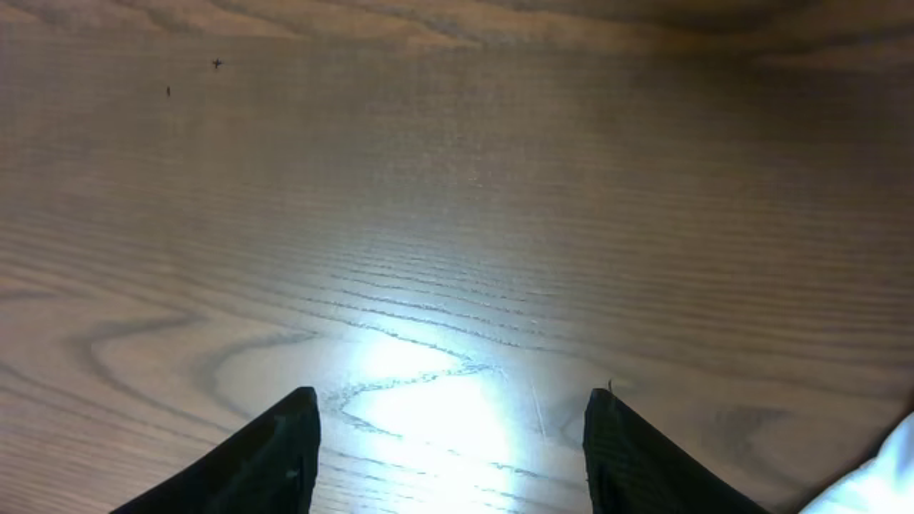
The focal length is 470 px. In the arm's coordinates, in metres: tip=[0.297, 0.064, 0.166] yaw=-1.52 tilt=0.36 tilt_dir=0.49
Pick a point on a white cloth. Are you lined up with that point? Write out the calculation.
White cloth: at (874, 491)
Where the gripper would land: (501, 283)
Gap right in the picture ~ 0.199 m
Gap up in the picture ~ -0.103 m
Picture right, in the arm's axes = (cos(yaw), sin(yaw)) = (cos(-1.52), sin(-1.52)) = (0.051, -0.999)
Picture up, in the arm's axes = (-sin(yaw), cos(yaw)) = (0.999, 0.051)
Move = gap right * picture right + gap up * picture up = 0.199 * (0.051, -0.999) + (-0.103) * (0.999, 0.051) = (-0.093, -0.204) m
Target = tip + move = (0.297, 0.064) + (-0.093, -0.204) = (0.204, -0.140) m
Distance to move = sqrt((-0.093)**2 + (-0.204)**2) = 0.224 m
Lined up (within 0.02 m)? 0.224 >= 0.02, so no
